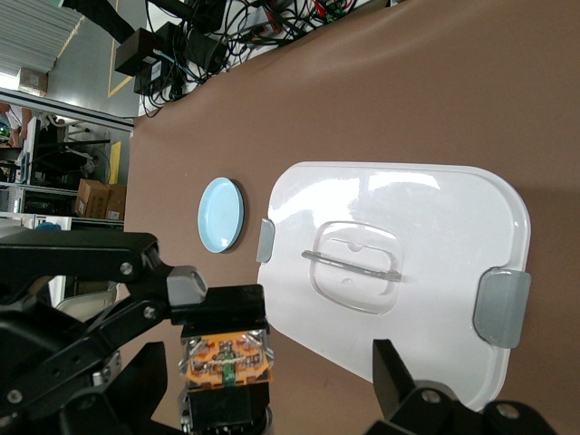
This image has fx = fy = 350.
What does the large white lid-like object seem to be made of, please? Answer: It seems to be made of smooth, glossy plastic.
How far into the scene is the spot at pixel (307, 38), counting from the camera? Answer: It's 71.4 centimeters away.
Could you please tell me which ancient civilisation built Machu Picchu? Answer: The Inca
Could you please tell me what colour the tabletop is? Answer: Brown
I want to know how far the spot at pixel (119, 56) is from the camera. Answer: 118.0 centimeters or so.
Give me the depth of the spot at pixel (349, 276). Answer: Looks like 40.5 centimeters.
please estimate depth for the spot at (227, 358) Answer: 11.7 centimeters from the camera.
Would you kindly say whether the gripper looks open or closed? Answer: It looks open
